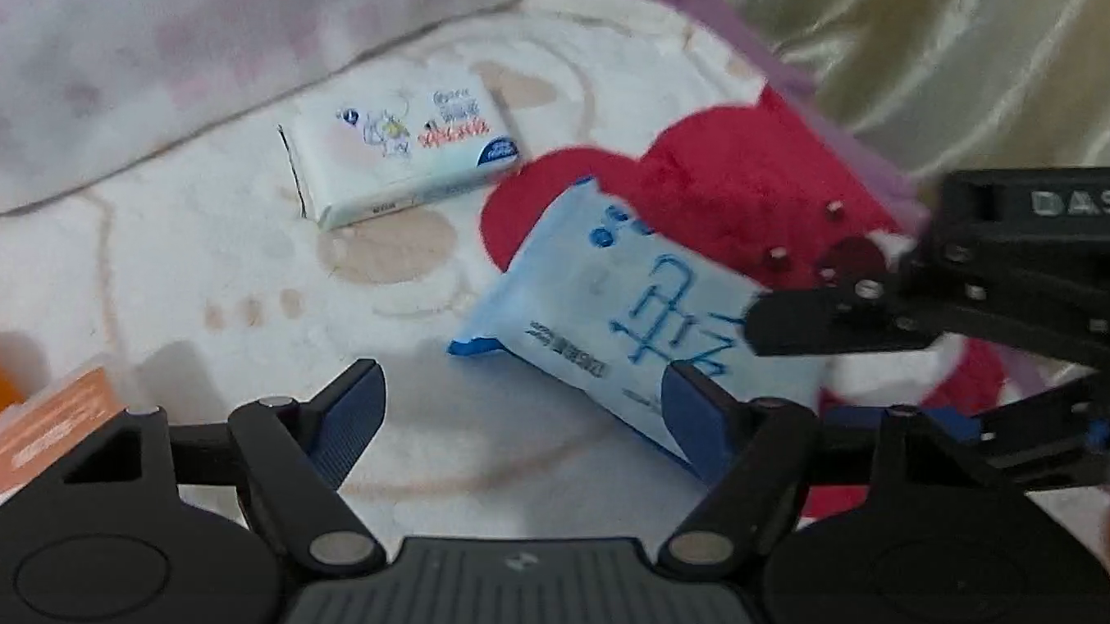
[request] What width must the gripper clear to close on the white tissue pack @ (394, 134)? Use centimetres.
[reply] 8.1 cm
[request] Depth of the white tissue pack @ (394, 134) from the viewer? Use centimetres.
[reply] 22.0 cm
